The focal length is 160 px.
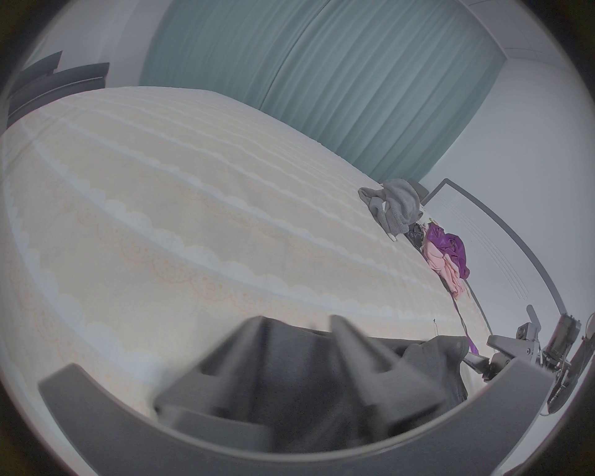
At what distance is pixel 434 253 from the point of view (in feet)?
1.388

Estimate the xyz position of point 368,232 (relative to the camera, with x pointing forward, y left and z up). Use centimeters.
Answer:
(29.6, -13.9, 1.2)

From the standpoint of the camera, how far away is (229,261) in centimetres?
11.4

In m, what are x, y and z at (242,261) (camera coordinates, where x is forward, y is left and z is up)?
(0.120, 0.042, -0.017)

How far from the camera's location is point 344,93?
1007 millimetres

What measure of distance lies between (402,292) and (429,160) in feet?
5.961

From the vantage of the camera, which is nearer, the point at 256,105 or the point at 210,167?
the point at 210,167

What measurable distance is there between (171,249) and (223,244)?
0.129ft

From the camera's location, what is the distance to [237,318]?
0.091 m

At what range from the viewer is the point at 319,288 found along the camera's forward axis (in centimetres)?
14.1

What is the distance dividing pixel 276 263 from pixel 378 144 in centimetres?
161.2

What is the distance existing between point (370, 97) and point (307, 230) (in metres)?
1.532

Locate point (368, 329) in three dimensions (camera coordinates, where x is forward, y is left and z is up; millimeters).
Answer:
(134, -68, -87)

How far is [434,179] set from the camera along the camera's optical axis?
119.7 centimetres

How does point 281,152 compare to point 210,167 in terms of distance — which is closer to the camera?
point 210,167

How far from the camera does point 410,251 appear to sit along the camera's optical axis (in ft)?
1.266

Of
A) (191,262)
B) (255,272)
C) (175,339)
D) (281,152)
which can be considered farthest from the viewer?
(281,152)

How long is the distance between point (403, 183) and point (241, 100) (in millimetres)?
1479

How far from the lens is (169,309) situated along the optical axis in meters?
0.072

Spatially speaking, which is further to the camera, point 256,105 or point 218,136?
point 256,105

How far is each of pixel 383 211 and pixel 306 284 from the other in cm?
33.9

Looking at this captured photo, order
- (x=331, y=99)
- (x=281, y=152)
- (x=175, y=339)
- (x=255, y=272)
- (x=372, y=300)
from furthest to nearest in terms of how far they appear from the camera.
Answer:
(x=331, y=99), (x=281, y=152), (x=372, y=300), (x=255, y=272), (x=175, y=339)

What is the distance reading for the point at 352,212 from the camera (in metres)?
0.322
